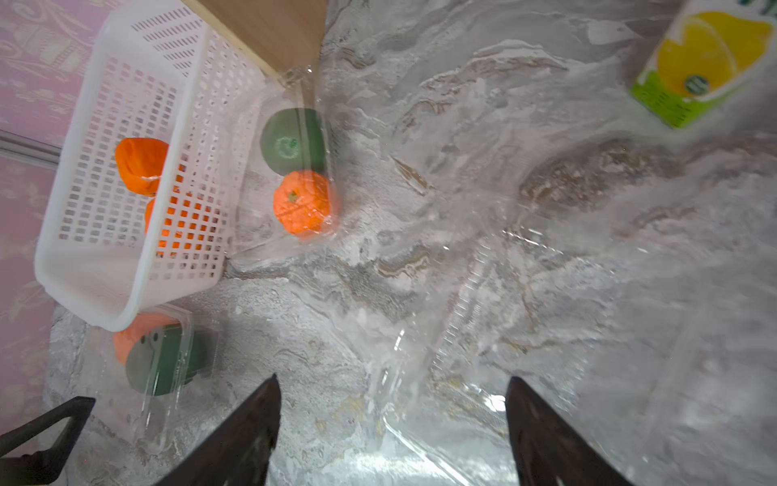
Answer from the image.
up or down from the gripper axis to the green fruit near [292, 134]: Up
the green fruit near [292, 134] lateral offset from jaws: Left by 93 millimeters
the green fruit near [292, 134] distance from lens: 259 millimeters
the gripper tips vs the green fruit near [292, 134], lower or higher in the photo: Lower
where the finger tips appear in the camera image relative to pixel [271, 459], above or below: Above
